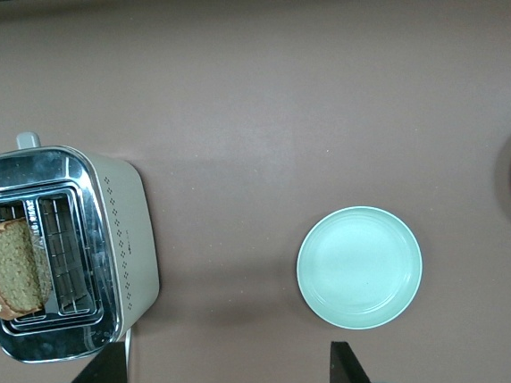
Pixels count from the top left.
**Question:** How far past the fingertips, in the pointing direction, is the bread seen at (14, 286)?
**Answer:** About 20.2 cm

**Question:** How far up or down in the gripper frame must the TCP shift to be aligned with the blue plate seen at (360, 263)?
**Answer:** Down 4.8 cm

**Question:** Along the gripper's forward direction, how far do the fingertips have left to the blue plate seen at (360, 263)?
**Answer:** About 39.7 cm

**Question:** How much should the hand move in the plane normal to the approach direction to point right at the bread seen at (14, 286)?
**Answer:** Left 24.4 cm, down 2.9 cm

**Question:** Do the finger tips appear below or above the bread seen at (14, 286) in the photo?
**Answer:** Below

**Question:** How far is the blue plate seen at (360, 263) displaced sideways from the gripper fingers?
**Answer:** Right 18.8 cm

